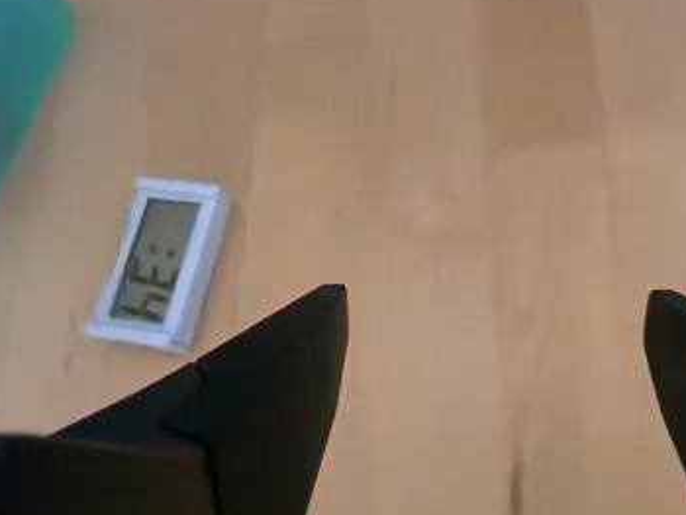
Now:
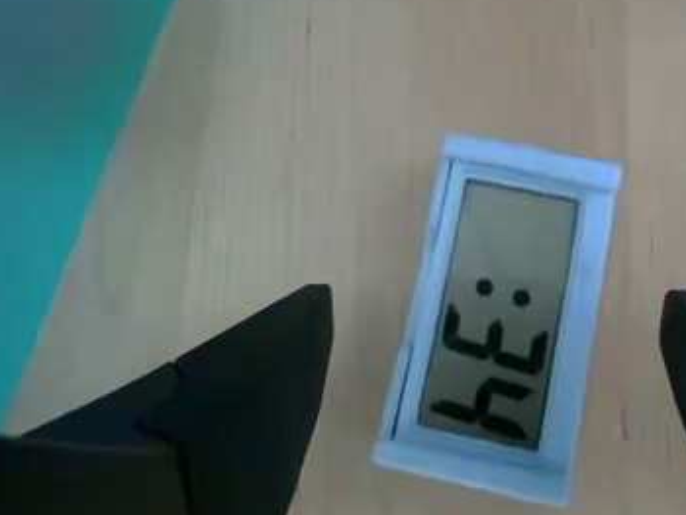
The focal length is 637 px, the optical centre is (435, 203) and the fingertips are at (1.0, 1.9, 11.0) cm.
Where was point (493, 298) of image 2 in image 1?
[157, 255]
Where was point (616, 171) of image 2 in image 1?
[217, 187]
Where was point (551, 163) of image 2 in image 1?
[188, 186]
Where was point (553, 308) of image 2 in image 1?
[184, 257]
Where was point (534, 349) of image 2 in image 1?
[171, 278]
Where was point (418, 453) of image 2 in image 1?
[107, 328]
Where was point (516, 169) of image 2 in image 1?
[171, 191]
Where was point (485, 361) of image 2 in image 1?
[148, 285]
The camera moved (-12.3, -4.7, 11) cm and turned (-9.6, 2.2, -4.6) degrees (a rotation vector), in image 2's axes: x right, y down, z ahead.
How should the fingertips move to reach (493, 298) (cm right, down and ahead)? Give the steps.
Match in image 1: (157, 255)
Lens distortion: small
Without the rotation = (157, 255) rotated by (9.6, -2.2, 4.6) degrees = (127, 124)
Shift in x = 127 - 493 = -366 px
Pixels from centre = 127 - 435 = -308 px
Depth = (focal length * move right - pixels from centre * move ahead) / shift = (637 * (-12.3) - (-308) * 11) / (-366) = (-7835.1 - (-3388)) / (-366) = -4447.1 / (-366) = 12.2 cm
Right of the camera = (x - centre x) * depth / focal length = (493 - 435) * 12.2 / 637 = 1.1 cm
Down from the camera = (y - centre y) * depth / focal length = (298 - 203) * 12.2 / 637 = 1.8 cm
Offset = (right, down, depth) - fingertips = (1.1, 1.8, 12.2) - (1.0, 1.9, 11.0) = (0.1, -0.1, 1.2) cm
Between the fingers? maybe
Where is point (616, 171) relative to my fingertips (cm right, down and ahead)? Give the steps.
Match in image 1: (217, 187)
Lens distortion: small
Without the rotation = (217, 187) rotated by (9.6, -2.2, 4.6) degrees = (191, 59)
Shift in x = 191 - 616 = -425 px
Pixels from centre = 191 - 435 = -244 px
Depth = (focal length * move right - pixels from centre * move ahead) / shift = (637 * (-12.3) - (-244) * 11) / (-425) = (-7835.1 - (-2684)) / (-425) = -5151.1 / (-425) = 12.1 cm
Right of the camera = (x - centre x) * depth / focal length = (616 - 435) * 12.1 / 637 = 3.4 cm
Down from the camera = (y - centre y) * depth / focal length = (171 - 203) * 12.1 / 637 = -0.6 cm
Offset = (right, down, depth) - fingertips = (3.4, -0.6, 12.1) - (1.0, 1.9, 11.0) = (2.4, -2.5, 1.1) cm
Between the fingers? no
